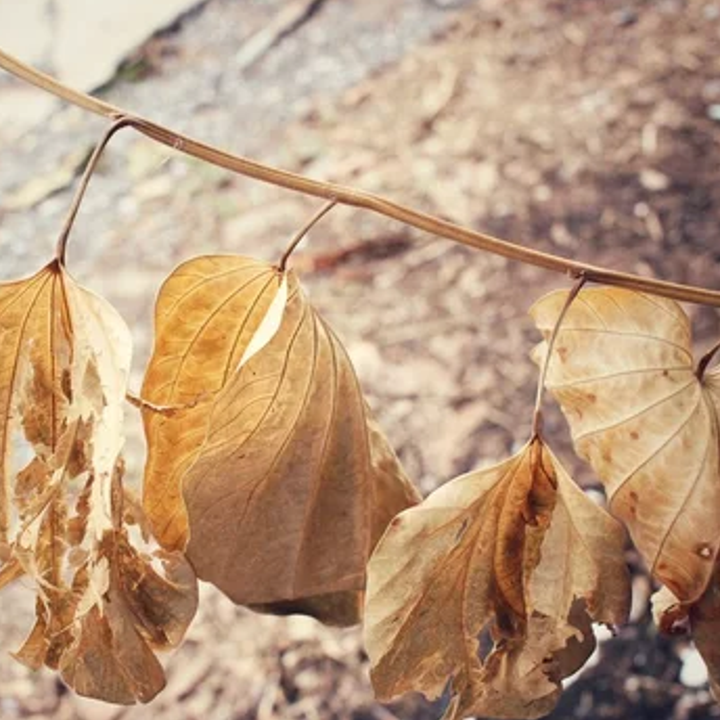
max dimension of the brown stem located at [551, 352] - 1.1 inches
camera-to-fallen leaf fragment located at [30, 471] distance - 12.3 inches
depth of the brown stem located at [551, 352] - 12.0 inches
